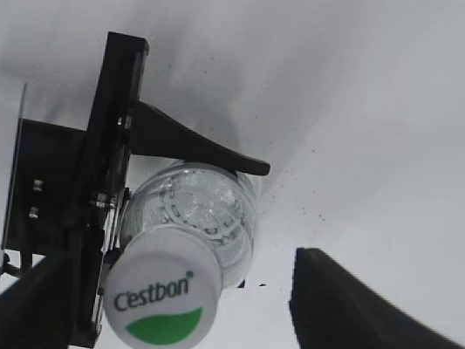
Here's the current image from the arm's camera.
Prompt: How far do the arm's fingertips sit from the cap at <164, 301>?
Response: 0.009 m

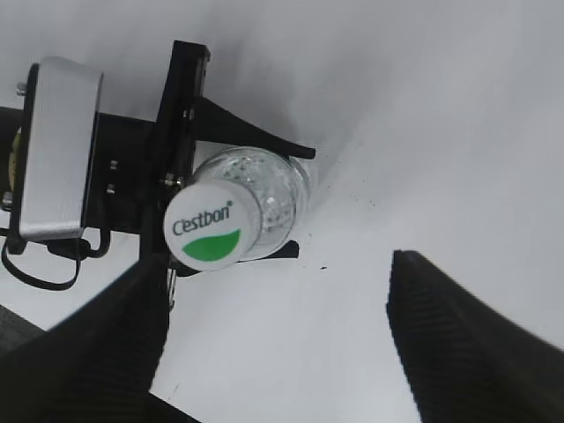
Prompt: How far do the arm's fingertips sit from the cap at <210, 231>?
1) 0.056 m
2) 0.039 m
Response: 2)

